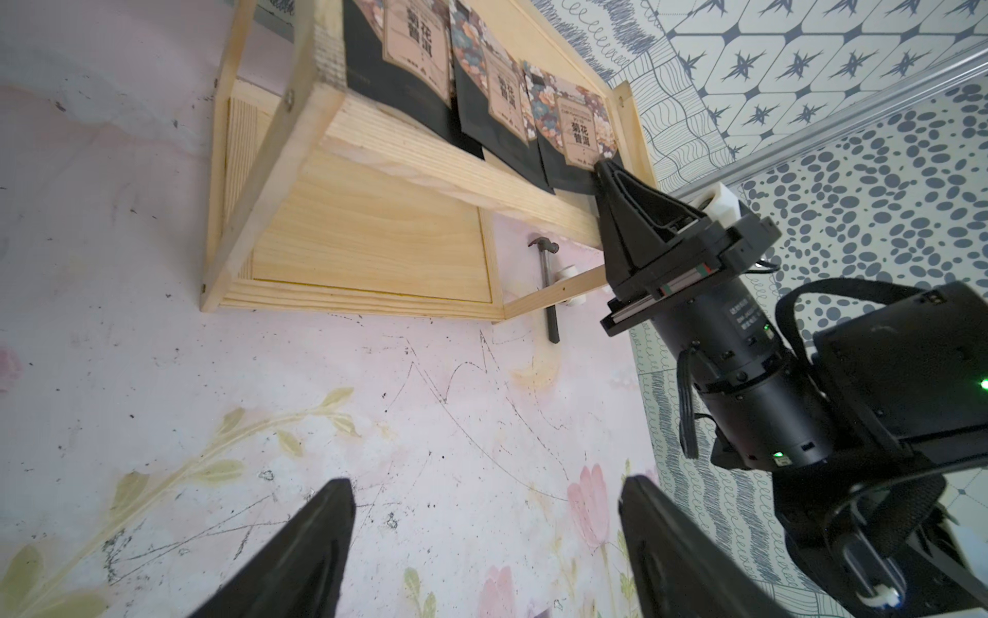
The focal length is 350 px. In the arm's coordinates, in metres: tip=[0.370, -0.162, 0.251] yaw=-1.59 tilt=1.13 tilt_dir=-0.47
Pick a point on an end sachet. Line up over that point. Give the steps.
End sachet: at (581, 124)
Where the gripper would land: (268, 495)
Gap right in the image ≈ 0.098 m
Gap up in the image ≈ 0.231 m
Image right, in the arm's axes = (cos(yaw), sin(yaw)) = (cos(-1.59), sin(-1.59)) = (-0.019, -1.000)
Image up, in the arm's axes = (-sin(yaw), cos(yaw)) = (1.000, -0.019)
Move = gap right · image right + gap up · image up = 0.098 · (-0.019, -1.000) + 0.231 · (1.000, -0.019) = (0.229, -0.102) m
New position = tip + move = (0.370, -0.162) + (0.229, -0.102) = (0.599, -0.264) m
Length of the move = √(0.229² + (-0.102)²) = 0.251 m
Lined up to begin with (within 0.02 m)? 0.251 ≥ 0.02, so no
